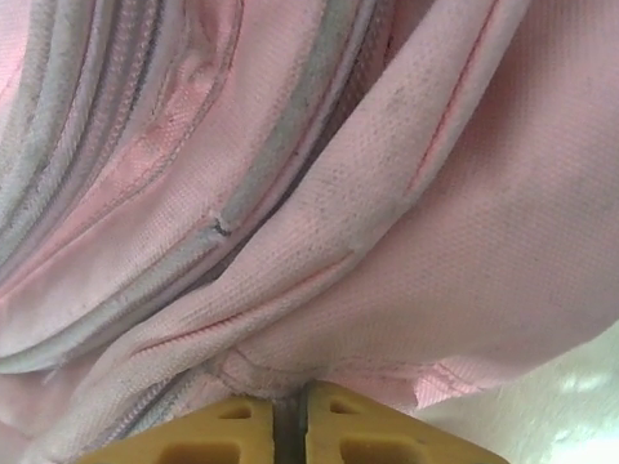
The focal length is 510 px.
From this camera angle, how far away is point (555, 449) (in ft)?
0.498

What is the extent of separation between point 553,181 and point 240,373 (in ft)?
0.198

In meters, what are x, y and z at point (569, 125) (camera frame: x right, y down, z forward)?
(0.039, -0.016, 0.077)

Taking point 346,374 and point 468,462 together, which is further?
point 346,374

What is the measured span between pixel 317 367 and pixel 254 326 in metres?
0.016

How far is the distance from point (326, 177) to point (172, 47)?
49mm

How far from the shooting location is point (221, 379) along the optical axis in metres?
0.091

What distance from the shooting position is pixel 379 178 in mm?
75

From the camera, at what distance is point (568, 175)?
3.08 inches

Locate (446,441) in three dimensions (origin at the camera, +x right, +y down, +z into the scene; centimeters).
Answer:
(1.9, 2.9, 7.1)

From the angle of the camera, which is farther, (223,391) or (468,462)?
(223,391)

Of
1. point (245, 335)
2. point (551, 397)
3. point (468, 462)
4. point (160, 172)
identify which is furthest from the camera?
point (551, 397)

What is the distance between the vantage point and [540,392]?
5.86 inches

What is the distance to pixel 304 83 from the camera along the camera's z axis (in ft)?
0.288

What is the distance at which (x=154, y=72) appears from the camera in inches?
4.09

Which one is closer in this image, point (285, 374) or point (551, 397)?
point (285, 374)

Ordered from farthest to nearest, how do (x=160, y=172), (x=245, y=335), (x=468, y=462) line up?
(x=160, y=172)
(x=245, y=335)
(x=468, y=462)

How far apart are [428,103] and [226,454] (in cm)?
5.7

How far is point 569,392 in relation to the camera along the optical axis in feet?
0.472

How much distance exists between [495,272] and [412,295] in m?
0.014

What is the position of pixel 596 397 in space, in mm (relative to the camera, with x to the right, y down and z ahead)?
(77, 45, 140)

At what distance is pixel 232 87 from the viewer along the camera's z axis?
0.316 ft

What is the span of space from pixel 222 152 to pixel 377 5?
3.8cm
